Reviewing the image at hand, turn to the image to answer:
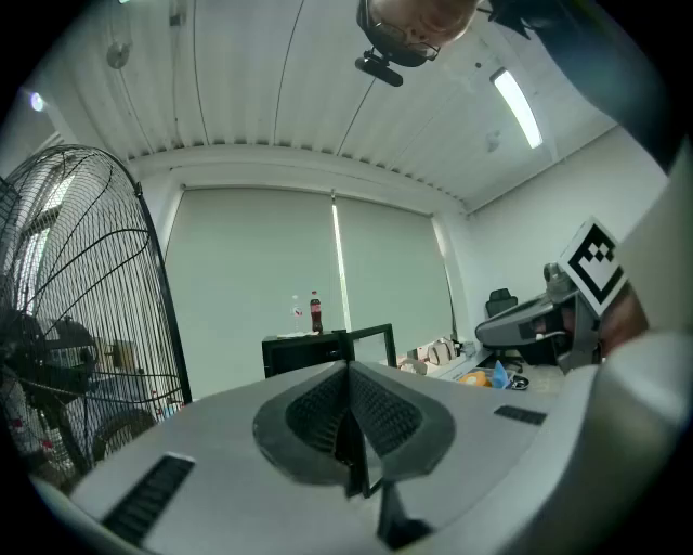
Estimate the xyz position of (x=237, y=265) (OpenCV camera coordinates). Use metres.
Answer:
(-1.031, -0.134, 1.377)

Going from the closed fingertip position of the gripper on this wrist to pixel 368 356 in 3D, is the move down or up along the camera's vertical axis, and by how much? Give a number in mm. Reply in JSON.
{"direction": "down", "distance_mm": 380}

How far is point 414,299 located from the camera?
203.9 cm

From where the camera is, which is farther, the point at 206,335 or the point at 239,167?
the point at 239,167

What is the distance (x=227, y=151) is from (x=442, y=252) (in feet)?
10.990

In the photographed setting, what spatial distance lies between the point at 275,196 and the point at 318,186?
546 millimetres

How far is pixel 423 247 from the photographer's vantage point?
237.8 cm

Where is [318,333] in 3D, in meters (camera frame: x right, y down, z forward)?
(-0.144, 0.281, 0.815)

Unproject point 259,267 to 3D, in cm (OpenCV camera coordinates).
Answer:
(-83.5, -11.4, 145.0)

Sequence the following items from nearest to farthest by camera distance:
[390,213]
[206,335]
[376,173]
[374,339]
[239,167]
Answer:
[374,339]
[206,335]
[239,167]
[376,173]
[390,213]

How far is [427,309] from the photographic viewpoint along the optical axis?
2.089m

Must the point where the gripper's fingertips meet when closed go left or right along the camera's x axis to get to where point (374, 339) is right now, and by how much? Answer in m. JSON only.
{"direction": "right", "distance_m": 0.152}

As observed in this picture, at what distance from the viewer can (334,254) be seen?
1.779m

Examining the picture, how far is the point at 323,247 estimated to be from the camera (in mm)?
1751

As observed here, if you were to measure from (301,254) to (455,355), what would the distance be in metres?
2.255

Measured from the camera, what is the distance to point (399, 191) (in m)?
2.231

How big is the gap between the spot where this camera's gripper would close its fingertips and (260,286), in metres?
1.533

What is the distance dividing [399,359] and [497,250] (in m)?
2.685

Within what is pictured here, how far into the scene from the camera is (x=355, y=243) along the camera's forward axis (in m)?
1.917

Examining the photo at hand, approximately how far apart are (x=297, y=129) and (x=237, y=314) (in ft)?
6.592

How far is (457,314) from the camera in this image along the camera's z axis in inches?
88.79

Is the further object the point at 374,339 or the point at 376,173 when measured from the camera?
the point at 376,173

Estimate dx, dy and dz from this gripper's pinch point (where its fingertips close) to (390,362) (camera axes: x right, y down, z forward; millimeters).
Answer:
(270, 480, 850)

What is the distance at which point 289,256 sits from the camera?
1589 mm

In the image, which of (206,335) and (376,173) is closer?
(206,335)

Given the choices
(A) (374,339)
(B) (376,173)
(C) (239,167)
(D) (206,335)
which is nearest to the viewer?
(A) (374,339)

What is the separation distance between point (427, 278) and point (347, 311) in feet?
4.400
